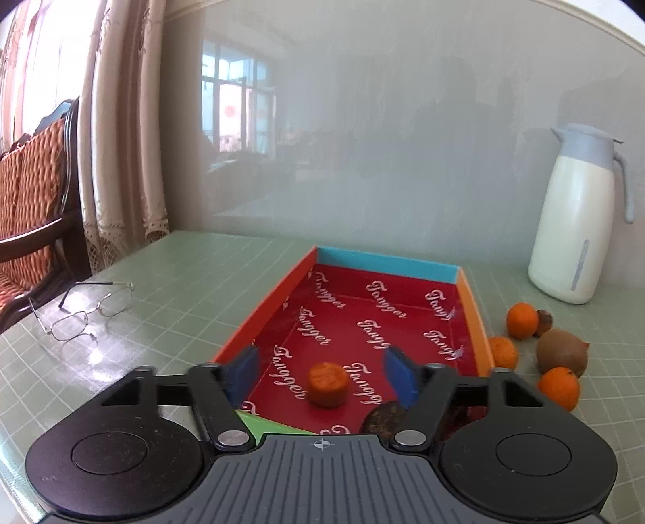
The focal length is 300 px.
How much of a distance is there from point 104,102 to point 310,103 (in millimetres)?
421

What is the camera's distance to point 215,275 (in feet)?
1.286

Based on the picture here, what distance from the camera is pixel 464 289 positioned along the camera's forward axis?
0.871ft

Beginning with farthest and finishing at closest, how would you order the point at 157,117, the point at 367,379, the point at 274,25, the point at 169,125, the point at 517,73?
1. the point at 169,125
2. the point at 157,117
3. the point at 274,25
4. the point at 517,73
5. the point at 367,379

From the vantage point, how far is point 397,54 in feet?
1.270

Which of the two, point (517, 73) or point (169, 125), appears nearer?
point (517, 73)

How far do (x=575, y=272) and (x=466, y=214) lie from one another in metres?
0.211

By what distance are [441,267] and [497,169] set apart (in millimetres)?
260

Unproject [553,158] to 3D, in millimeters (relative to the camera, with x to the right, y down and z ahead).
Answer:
(394, -205, 371)

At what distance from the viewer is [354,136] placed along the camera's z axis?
0.468 m

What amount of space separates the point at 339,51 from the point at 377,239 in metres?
0.348

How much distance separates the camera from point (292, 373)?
0.233 metres

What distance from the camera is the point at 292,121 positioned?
485mm

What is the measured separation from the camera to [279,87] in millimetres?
464

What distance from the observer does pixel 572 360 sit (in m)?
0.186

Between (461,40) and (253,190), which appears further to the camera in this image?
(253,190)

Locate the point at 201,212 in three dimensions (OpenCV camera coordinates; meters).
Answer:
(-0.264, -0.144, 0.611)

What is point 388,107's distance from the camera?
0.432 metres

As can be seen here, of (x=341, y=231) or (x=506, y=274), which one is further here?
(x=341, y=231)

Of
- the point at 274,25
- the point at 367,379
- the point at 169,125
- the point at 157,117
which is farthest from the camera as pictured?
the point at 169,125

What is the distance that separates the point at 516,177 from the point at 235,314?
1.562ft

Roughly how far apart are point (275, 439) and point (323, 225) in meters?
0.503

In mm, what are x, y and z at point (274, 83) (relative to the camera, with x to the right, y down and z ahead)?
(-88, -356, 463)
